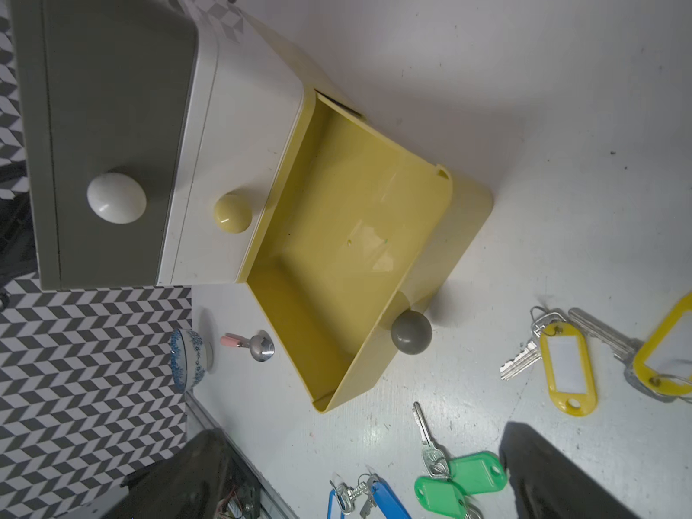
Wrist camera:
1. Which sits in front relative to the camera, the point at <151, 254> or the point at <162, 364>?
the point at <151, 254>
2. Where in the image do you see any yellow-tagged keys, and how far from the camera (in centimetres)?
<568, 363>, 16.4 cm
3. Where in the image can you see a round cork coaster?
The camera can't see the round cork coaster from here.
4. Tell me the distance between the point at <517, 332> and the point at <607, 441>. Use centimetres.
Estimated: 6.2 cm.
